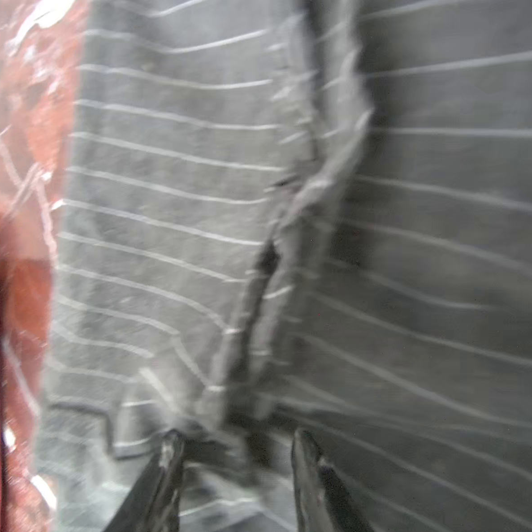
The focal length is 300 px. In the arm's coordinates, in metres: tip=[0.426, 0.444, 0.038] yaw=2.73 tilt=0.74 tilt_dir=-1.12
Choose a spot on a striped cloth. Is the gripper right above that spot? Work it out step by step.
Striped cloth: pixel (446, 318)
Where the gripper would land: (270, 409)
Error right in the picture ≈ 0.056 m
Error up in the picture ≈ 0.037 m
Picture right, in the arm's axes = (cos(yaw), sin(yaw)) = (cos(2.73), sin(2.73)) = (-0.916, 0.400)
Picture up, in the arm's axes = (-sin(yaw), cos(yaw)) = (-0.400, -0.916)
Move = error right × picture right + error up × picture up = 0.056 × (-0.916, 0.400) + 0.037 × (-0.400, -0.916) = (-0.066, -0.011) m
Target = tip + move = (0.426, 0.444) + (-0.066, -0.011) = (0.360, 0.433) m
Length of the move = √((-0.066)² + (-0.011)²) = 0.067 m
Lined up (within 0.02 m)? 0.067 ≥ 0.02, so no
